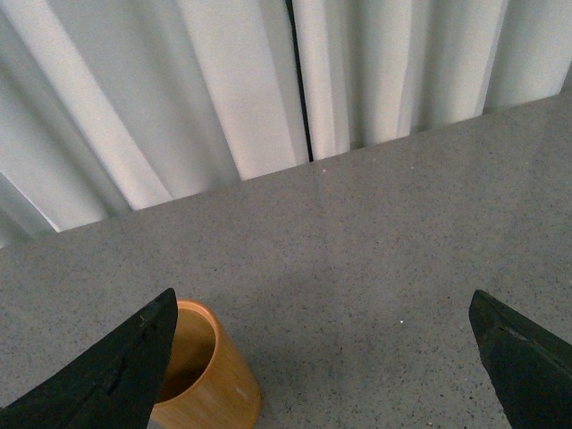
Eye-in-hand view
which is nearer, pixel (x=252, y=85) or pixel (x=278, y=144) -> Pixel (x=252, y=85).
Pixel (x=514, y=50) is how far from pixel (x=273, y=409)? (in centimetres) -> Around 63.3cm.
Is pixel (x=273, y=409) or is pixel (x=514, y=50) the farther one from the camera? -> Pixel (x=514, y=50).
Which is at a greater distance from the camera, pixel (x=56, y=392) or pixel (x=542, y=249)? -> Pixel (x=542, y=249).
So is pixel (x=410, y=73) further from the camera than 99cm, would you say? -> No.
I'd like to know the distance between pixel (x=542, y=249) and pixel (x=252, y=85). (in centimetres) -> Around 41.4cm.
